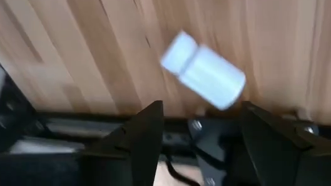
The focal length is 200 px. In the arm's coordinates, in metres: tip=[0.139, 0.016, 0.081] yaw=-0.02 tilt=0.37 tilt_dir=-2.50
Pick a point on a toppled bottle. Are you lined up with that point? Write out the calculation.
Toppled bottle: at (204, 78)
Spot straight below the gripper: (229, 36)
Error right in the image ≈ -0.013 m
Error up in the image ≈ -0.021 m
Image right, in the arm's axes = (cos(yaw), sin(yaw)) = (cos(-0.02), sin(-0.02)) = (1.000, -0.020)
Image up, in the arm's axes = (-sin(yaw), cos(yaw)) = (0.020, 1.000)
Move = error right × image right + error up × image up = -0.013 × (1.000, -0.020) + (-0.021) × (0.020, 1.000) = (-0.013, -0.021) m
Target = tip + move = (0.139, 0.016) + (-0.013, -0.021) = (0.126, -0.005) m
Distance to move = √((-0.013)² + (-0.021)²) = 0.025 m
Lined up (within 0.02 m)? 0.025 ≥ 0.02, so no
